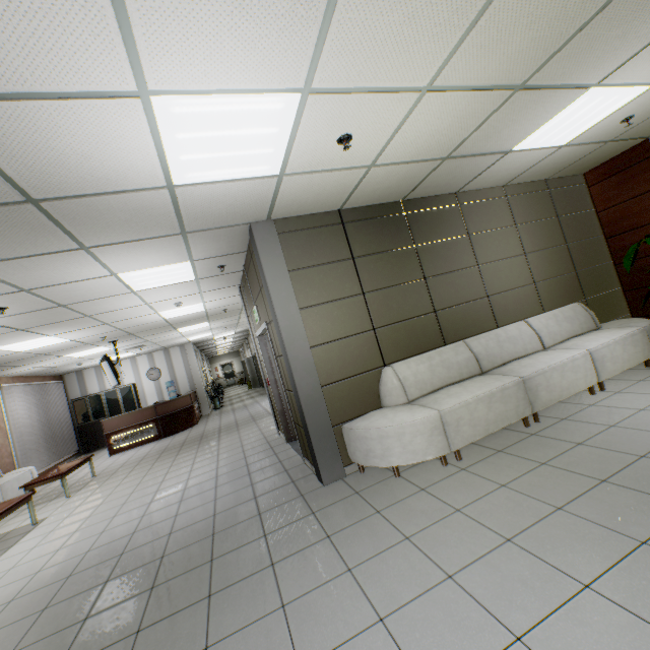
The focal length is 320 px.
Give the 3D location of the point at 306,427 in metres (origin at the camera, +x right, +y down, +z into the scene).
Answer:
(-0.23, 1.23, 3.93)

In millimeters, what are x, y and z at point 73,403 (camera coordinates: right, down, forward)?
(-9837, 3080, 12719)

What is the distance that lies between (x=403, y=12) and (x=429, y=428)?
3.33 m

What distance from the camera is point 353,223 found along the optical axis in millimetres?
4453

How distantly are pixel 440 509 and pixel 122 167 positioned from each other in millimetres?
3704

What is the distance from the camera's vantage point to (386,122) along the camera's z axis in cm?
279

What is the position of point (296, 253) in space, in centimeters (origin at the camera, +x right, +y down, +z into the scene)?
(-37, -91, 415)

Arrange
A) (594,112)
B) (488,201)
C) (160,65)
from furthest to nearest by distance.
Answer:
(488,201), (594,112), (160,65)

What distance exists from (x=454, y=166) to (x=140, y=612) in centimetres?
544

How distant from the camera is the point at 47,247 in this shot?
3.22 m

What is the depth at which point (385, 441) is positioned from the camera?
11.4ft

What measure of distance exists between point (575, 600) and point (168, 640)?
2490 mm

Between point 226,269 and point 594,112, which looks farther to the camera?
point 226,269

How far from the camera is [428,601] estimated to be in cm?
190

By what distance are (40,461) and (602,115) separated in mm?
15202

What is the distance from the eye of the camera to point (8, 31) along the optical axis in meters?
1.41

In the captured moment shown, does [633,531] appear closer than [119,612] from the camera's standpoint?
Yes

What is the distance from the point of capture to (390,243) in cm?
458

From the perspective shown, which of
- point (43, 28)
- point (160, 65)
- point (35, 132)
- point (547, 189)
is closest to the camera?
point (43, 28)

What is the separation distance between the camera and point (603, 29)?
2.43 meters

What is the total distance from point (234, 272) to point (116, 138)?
378 centimetres

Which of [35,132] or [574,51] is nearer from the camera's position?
[35,132]

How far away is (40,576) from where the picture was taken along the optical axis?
362 centimetres
